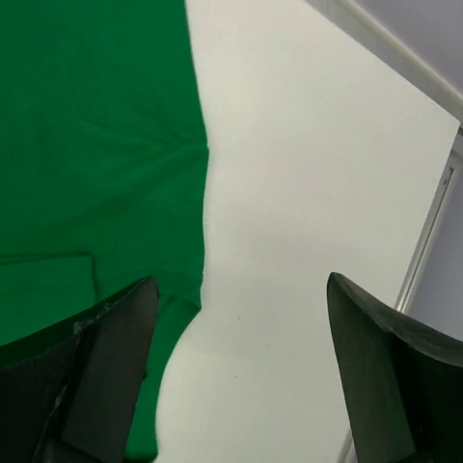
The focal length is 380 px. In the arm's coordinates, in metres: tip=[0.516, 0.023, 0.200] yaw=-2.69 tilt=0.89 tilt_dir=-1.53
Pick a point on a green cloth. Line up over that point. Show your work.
Green cloth: at (76, 151)
Where the gripper would land: (157, 246)
Gap right in the picture ~ -0.053 m
Gap up in the picture ~ 0.067 m
Picture right, in the arm's axes = (cos(yaw), sin(yaw)) = (cos(-2.69), sin(-2.69)) = (-0.900, -0.436)
Picture up, in the arm's axes = (-sin(yaw), cos(yaw)) = (0.436, -0.900)
Move = gap right * picture right + gap up * picture up = -0.053 * (-0.900, -0.436) + 0.067 * (0.436, -0.900) = (0.077, -0.037) m
New position = tip + move = (0.516, 0.023) + (0.077, -0.037) = (0.593, -0.014) m
Length of the move = sqrt(0.077**2 + (-0.037)**2) = 0.085 m
Lined up already (within 0.02 m)? 0.085 >= 0.02, so no
